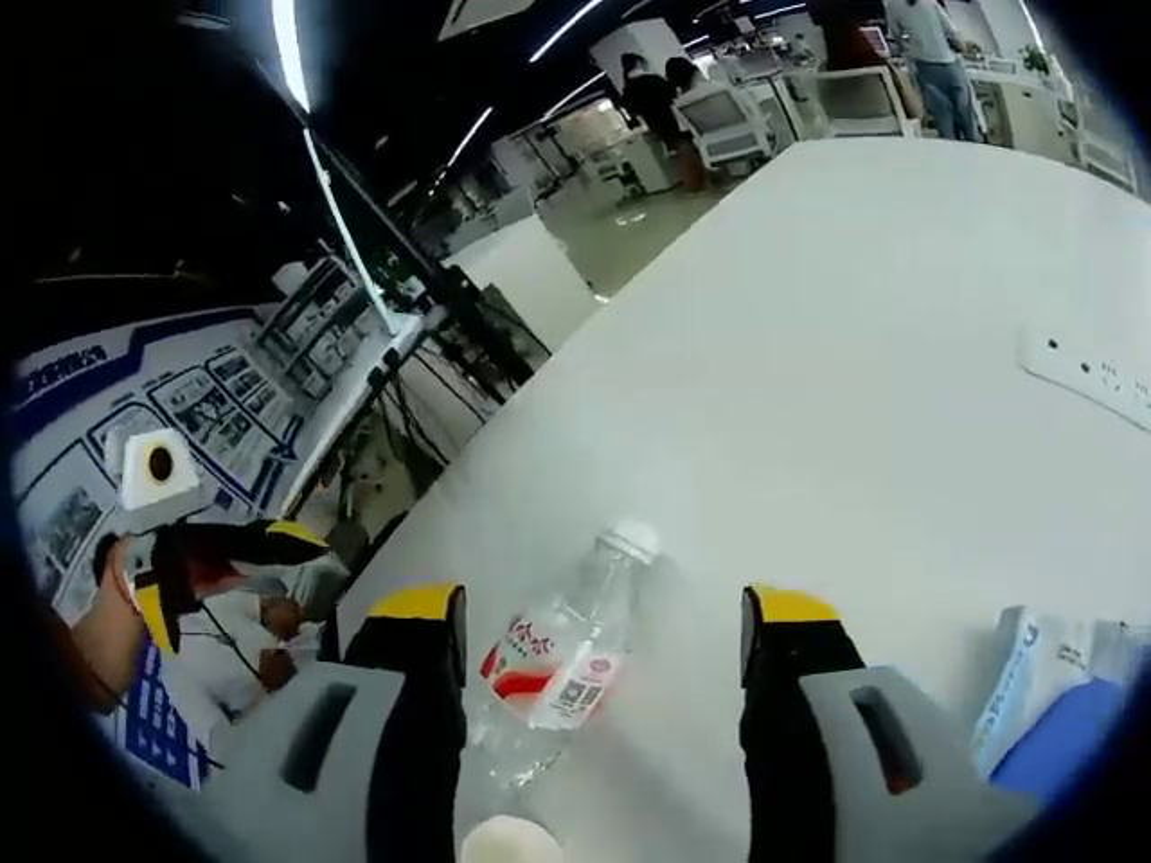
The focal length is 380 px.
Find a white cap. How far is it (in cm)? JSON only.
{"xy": [630, 534], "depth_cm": 18.5}
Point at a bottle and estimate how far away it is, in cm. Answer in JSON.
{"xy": [549, 673], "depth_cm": 13.9}
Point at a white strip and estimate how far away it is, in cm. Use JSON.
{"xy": [572, 97], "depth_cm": 377.7}
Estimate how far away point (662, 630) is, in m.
0.18
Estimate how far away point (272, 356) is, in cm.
324.3
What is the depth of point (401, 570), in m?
0.34
